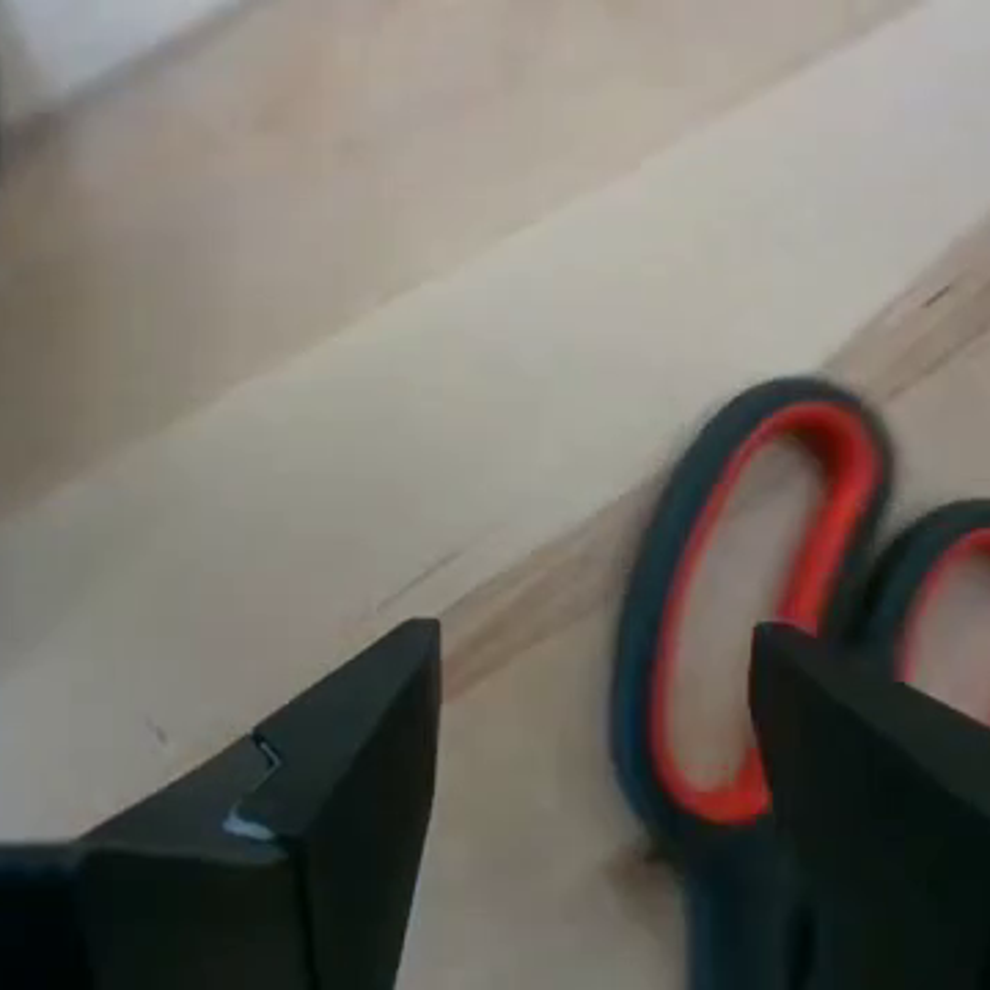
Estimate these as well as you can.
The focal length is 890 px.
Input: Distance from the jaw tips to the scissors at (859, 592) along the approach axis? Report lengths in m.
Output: 0.026 m
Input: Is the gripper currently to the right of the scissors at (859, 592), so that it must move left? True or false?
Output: False
